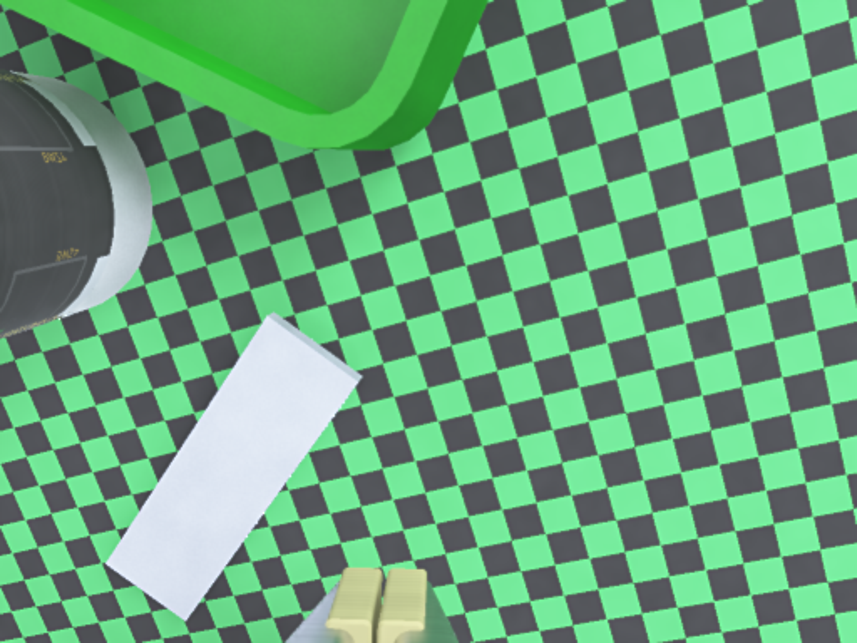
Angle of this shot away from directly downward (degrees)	16
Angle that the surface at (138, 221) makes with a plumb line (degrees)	0
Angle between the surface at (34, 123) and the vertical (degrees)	0
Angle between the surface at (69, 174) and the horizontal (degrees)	90
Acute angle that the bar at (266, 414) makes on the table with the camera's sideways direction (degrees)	55
